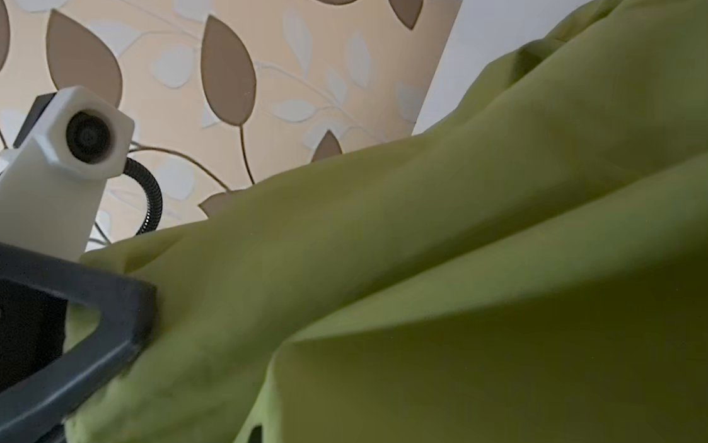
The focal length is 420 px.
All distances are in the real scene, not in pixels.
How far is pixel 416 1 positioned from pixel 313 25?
164mm

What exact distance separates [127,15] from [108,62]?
0.224 feet

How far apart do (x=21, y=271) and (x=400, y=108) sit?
0.62 m

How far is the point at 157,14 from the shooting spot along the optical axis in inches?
22.14

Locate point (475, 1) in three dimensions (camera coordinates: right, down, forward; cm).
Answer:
(15.1, -27.0, 58.2)

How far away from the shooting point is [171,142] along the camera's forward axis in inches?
23.43

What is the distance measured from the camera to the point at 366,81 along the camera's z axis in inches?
26.28

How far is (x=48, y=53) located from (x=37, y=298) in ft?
1.84

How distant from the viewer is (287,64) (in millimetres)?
628

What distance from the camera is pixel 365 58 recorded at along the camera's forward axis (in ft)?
2.17

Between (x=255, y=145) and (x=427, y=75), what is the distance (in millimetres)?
290

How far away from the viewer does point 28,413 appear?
0.368 ft

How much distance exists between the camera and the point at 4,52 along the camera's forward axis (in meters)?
0.51

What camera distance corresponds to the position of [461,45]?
0.57m

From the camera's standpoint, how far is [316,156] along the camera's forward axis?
662mm

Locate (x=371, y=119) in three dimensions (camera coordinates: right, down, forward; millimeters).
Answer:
(21, -151, 679)

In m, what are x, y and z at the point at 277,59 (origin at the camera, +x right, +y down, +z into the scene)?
(-0.118, -0.230, 0.623)
